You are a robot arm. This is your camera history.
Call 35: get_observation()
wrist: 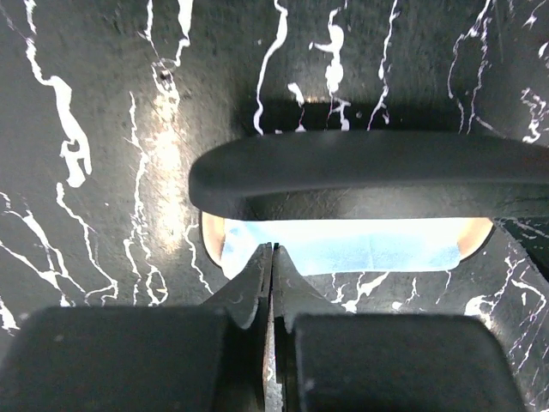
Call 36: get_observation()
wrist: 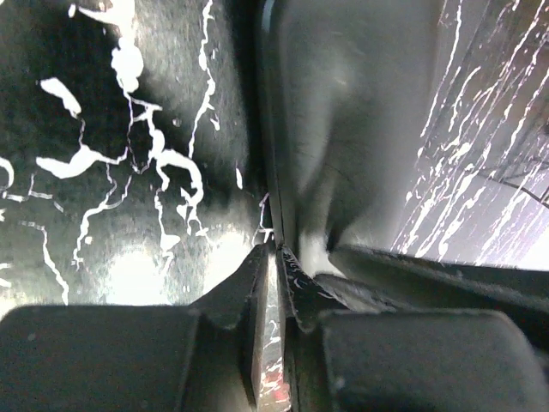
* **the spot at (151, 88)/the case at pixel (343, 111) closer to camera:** the spot at (151, 88)
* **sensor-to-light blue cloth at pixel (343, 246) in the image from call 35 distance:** 0.174 meters
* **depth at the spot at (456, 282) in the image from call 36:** 0.110 meters
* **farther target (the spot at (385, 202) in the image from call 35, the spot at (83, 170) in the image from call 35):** the spot at (83, 170) in the image from call 35
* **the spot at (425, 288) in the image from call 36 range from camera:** 0.118 meters
